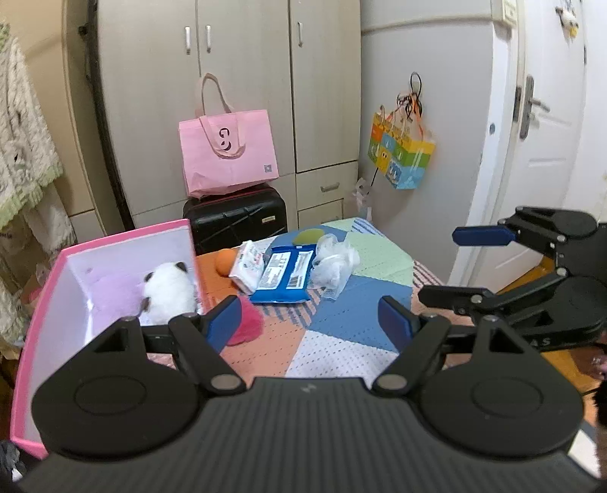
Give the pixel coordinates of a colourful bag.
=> x=402, y=156
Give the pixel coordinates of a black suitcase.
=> x=235, y=220
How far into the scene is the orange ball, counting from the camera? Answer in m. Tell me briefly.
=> Approximately 0.417 m.
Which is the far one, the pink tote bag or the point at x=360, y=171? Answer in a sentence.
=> The point at x=360, y=171 is deeper.
